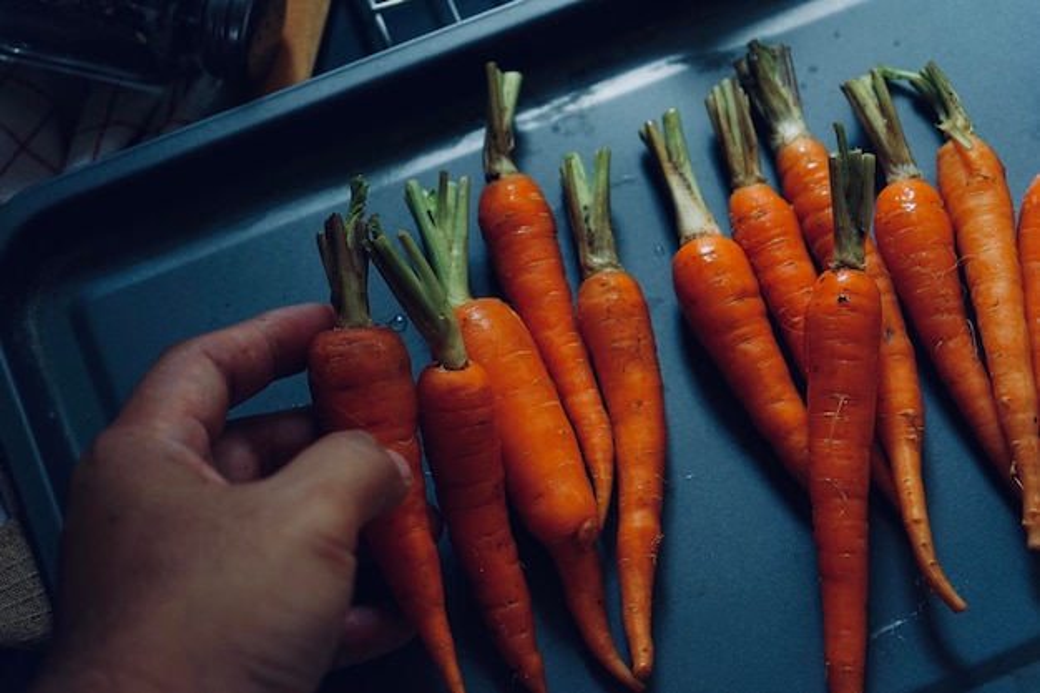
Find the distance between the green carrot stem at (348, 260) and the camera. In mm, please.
513
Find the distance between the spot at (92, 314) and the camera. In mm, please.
587
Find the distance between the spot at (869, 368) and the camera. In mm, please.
527
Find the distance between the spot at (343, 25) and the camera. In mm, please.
634
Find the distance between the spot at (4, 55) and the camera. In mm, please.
606
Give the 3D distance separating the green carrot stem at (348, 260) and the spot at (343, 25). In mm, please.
158
